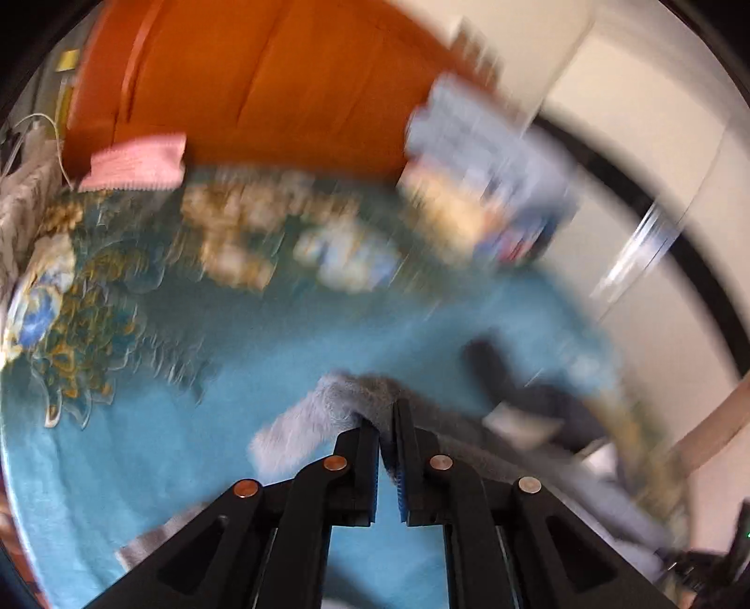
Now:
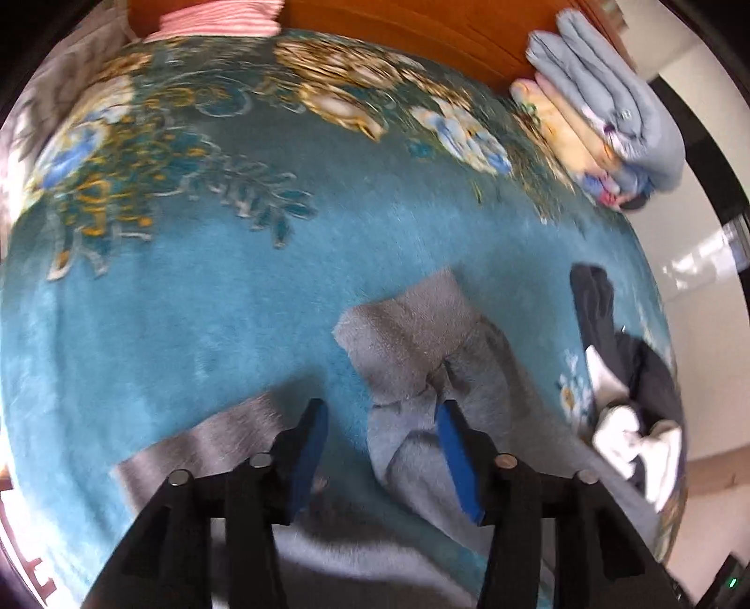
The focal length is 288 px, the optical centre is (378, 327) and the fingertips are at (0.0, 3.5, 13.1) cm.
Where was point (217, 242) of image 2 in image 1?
[156, 405]
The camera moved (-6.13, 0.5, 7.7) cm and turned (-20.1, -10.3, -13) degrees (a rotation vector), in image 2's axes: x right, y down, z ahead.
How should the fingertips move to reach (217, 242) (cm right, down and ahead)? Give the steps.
Match in image 1: (156, 405)
Lens distortion: too large to triangulate
Estimated depth ≈ 15.6 cm
Right of the camera ≈ -10.2 cm
Down from the camera ≈ -5.3 cm
From the fingertips = (right, down, depth) − fingertips = (-10.2, -5.3, 15.6) − (0.0, 3.5, 13.1) = (-10.2, -8.8, 2.5) cm
If I closed now, would that point be between the fingertips? no
